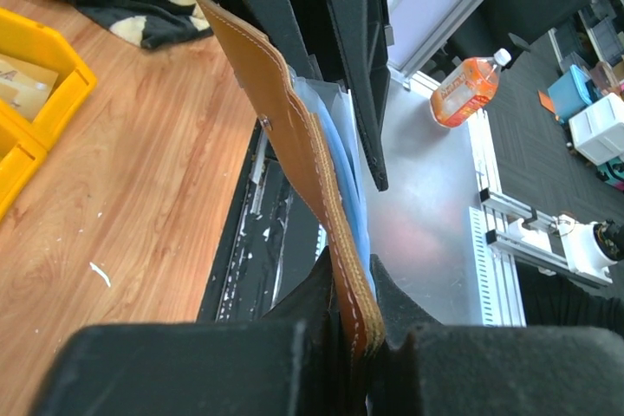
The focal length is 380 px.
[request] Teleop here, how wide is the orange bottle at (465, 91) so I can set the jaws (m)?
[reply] 0.102 m
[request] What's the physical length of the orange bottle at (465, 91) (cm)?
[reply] 20.3 cm
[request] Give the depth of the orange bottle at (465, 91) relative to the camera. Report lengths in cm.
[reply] 81.6 cm
